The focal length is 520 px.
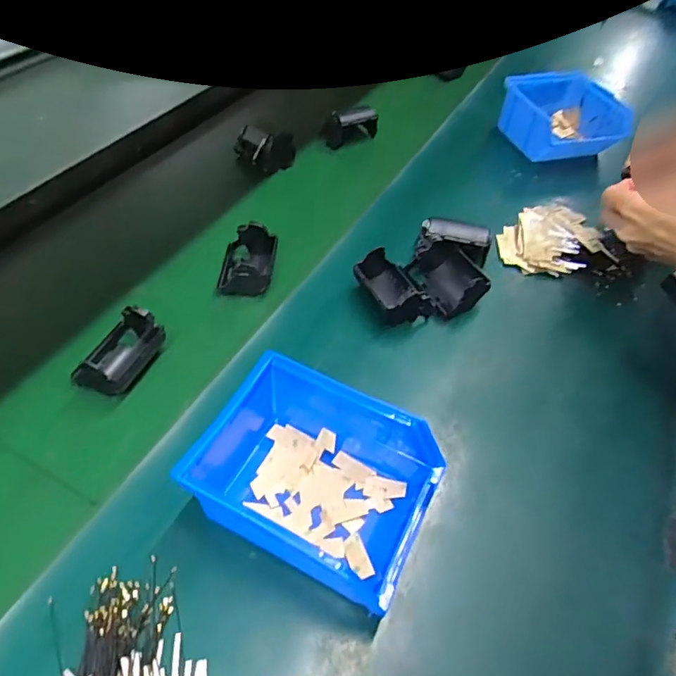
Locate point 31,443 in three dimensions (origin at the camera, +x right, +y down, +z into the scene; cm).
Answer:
(-23.4, 8.1, 39.6)

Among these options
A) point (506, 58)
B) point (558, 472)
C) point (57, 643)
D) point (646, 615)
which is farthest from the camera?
point (506, 58)

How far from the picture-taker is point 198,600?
1.045 ft

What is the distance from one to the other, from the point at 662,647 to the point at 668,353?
0.826 feet

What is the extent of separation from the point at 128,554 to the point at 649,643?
33.2 centimetres

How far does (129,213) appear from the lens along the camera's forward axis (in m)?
0.59

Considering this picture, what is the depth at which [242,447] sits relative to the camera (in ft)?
1.22

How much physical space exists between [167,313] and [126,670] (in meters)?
0.29

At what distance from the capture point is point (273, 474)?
1.206 ft

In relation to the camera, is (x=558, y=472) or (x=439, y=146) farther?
(x=439, y=146)

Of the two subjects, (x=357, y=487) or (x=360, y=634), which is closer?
(x=360, y=634)

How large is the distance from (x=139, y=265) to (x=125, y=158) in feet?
0.61

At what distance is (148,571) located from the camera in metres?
0.33

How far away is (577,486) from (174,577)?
0.957ft

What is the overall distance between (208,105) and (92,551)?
24.78 inches

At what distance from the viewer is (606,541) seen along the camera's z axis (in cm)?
36.0

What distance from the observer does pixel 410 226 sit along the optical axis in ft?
1.88

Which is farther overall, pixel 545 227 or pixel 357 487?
pixel 545 227

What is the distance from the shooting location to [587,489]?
38.3cm

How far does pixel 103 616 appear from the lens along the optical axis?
1.000 feet

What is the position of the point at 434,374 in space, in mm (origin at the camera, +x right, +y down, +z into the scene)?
(88, 33, 469)

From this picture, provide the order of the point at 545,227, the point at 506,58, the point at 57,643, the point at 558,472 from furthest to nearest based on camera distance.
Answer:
1. the point at 506,58
2. the point at 545,227
3. the point at 558,472
4. the point at 57,643

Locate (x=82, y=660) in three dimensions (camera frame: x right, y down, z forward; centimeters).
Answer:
(-14.3, 18.1, 28.9)
